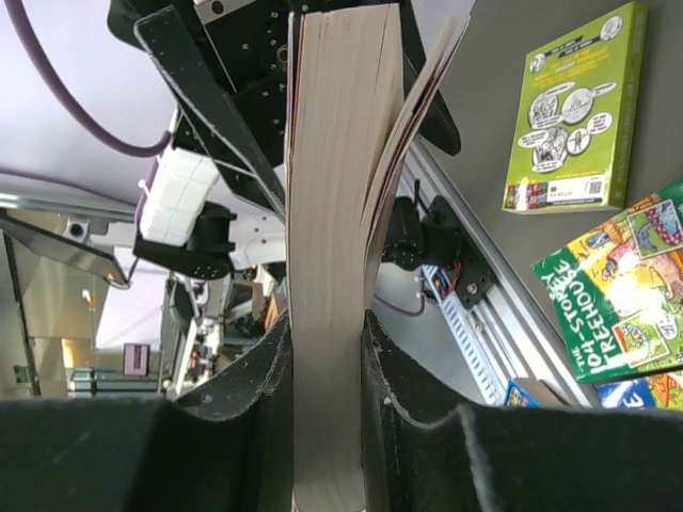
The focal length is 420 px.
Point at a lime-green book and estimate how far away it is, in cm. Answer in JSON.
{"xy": [570, 155], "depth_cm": 43.6}
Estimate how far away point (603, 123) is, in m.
0.40
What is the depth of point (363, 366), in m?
0.11
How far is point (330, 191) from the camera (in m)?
0.11
